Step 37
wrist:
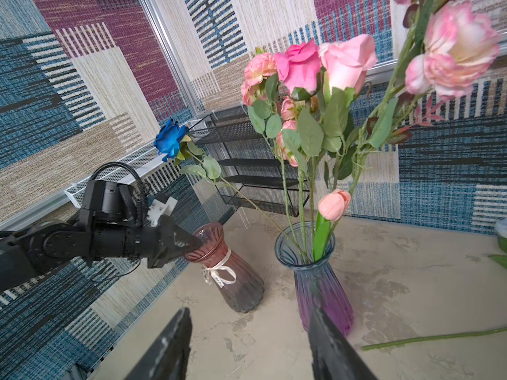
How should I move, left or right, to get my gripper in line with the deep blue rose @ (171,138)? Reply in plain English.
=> The deep blue rose @ (171,138)? left.
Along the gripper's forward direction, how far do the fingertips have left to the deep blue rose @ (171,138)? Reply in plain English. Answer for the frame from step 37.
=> Close to 12.6 inches.
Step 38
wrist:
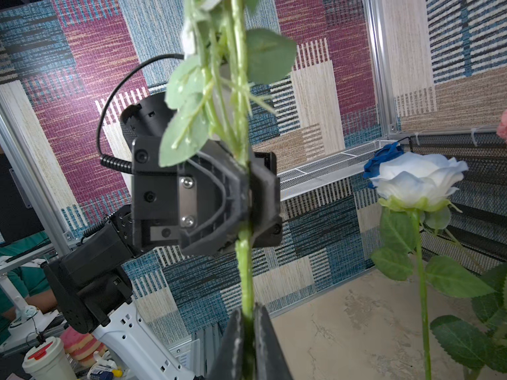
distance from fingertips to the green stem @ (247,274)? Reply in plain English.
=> Roughly 0.9 inches.
